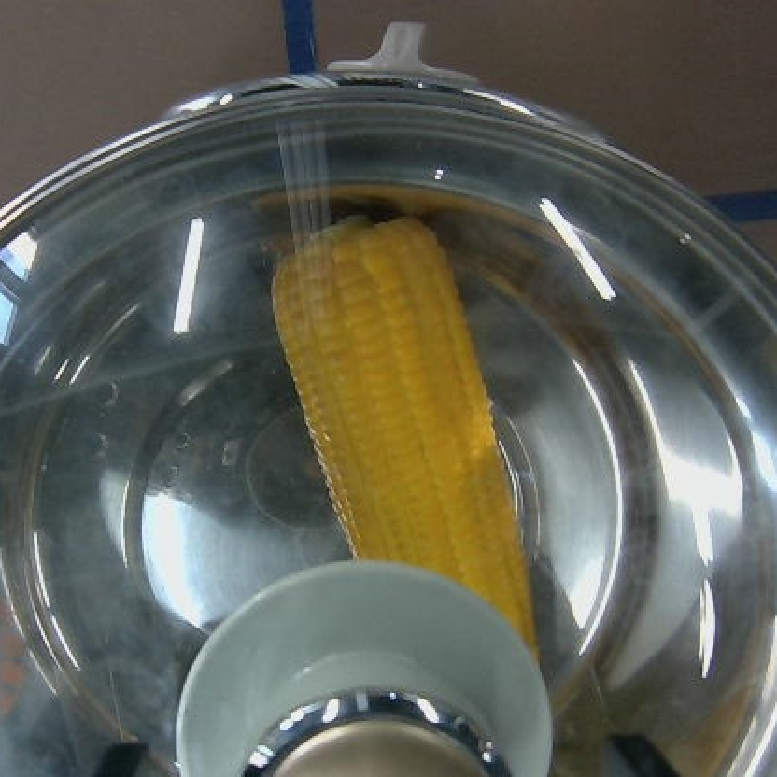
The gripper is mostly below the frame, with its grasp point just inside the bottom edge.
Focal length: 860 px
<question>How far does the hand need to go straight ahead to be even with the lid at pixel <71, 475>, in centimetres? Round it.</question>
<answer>To be level with the lid at pixel <71, 475>, the gripper must still advance 10 centimetres.</answer>
